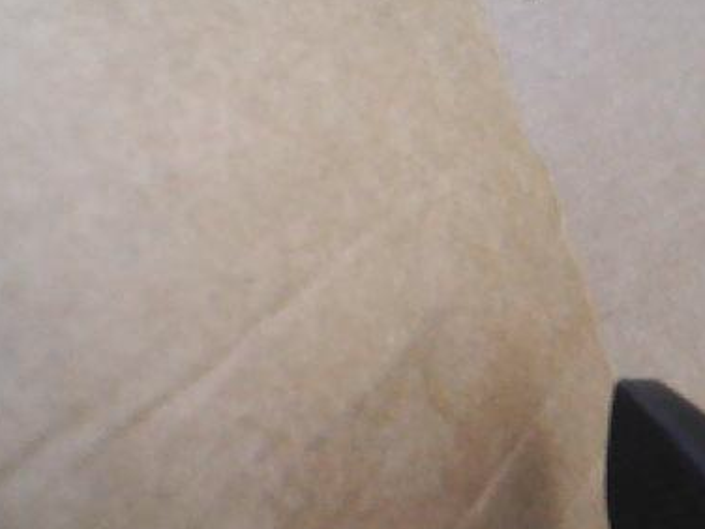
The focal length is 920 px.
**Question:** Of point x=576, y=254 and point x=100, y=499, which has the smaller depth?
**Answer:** Measured from the camera, the closer of point x=576, y=254 and point x=100, y=499 is point x=100, y=499.

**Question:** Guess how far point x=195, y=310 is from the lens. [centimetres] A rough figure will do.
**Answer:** Point x=195, y=310 has a depth from the camera of 9 cm.

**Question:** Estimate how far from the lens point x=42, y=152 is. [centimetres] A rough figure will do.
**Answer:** The distance between the lens and point x=42, y=152 is 8 cm.

